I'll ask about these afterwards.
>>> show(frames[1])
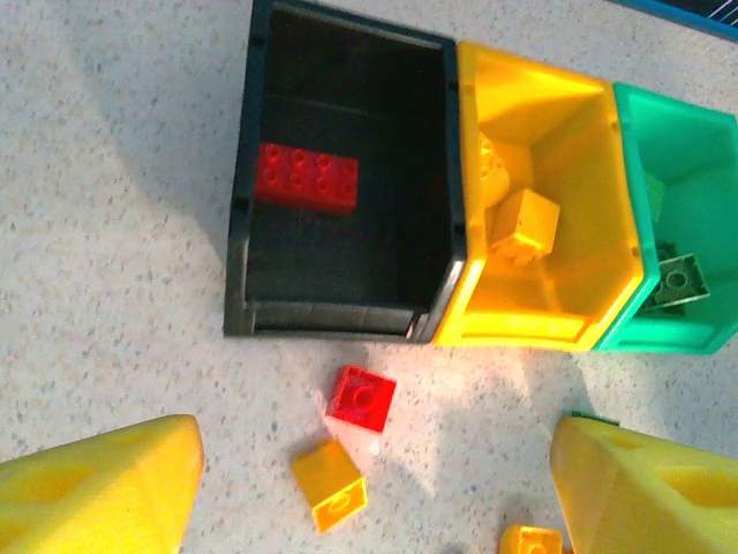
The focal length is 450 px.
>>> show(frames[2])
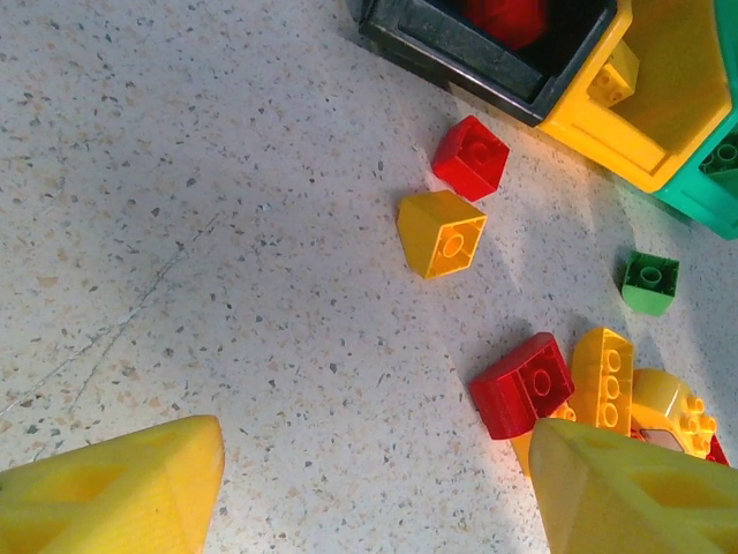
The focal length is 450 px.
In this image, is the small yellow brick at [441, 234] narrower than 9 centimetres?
yes
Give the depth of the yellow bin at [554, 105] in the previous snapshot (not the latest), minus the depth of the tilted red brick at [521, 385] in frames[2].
9.6 centimetres
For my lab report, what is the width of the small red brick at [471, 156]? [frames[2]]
about 4.0 centimetres
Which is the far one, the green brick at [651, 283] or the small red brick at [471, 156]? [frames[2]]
the green brick
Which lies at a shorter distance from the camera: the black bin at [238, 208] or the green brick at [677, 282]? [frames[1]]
the black bin
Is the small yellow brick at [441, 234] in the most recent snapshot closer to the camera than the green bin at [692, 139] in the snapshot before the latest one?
yes
